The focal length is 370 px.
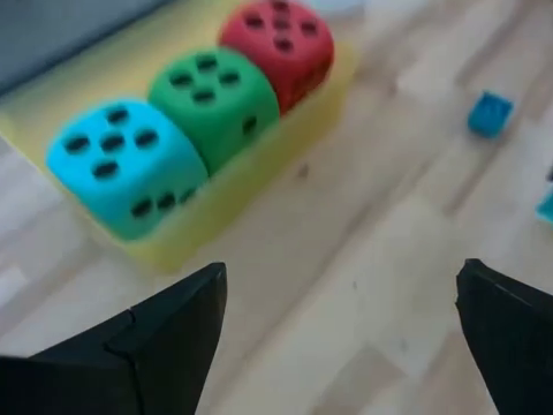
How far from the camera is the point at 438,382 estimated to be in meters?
0.242

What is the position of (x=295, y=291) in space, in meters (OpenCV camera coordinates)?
(0.015, 0.063, 0.282)

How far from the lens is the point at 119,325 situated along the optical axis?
7.0 centimetres

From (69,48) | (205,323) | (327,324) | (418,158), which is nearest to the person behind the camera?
(205,323)

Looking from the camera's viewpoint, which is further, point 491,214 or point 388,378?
point 491,214

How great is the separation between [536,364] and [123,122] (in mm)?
273

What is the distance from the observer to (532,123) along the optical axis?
360mm

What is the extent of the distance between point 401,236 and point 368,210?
0.036 meters

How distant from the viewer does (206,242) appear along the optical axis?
308 mm

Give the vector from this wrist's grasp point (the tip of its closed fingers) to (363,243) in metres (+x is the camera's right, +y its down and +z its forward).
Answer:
(0.053, 0.009, 0.191)

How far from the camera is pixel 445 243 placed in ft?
0.969

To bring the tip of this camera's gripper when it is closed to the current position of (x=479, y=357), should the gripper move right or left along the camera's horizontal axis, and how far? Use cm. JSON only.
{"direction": "right", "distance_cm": 3.2}

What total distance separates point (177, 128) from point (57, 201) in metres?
0.149

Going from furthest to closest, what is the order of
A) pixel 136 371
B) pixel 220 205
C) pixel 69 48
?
pixel 69 48 → pixel 220 205 → pixel 136 371

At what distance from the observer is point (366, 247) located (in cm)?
29.8

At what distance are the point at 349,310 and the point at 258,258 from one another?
8.1cm

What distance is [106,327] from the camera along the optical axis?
0.070 m

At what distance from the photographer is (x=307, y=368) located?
0.253 metres

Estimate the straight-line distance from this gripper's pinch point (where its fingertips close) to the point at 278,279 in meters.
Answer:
0.183

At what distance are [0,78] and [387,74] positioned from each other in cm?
42.2

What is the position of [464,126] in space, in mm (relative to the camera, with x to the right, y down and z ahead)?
(190, -82, 362)

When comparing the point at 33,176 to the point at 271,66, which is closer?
the point at 271,66

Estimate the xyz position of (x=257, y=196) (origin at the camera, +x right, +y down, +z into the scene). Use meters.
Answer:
(-0.016, -0.010, 0.329)

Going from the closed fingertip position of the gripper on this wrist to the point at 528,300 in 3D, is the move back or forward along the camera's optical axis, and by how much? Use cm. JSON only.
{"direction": "back", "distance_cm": 3.5}

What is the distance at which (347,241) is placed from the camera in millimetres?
302

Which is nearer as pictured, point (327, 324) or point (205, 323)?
point (205, 323)

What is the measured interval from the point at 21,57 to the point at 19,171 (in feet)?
0.569
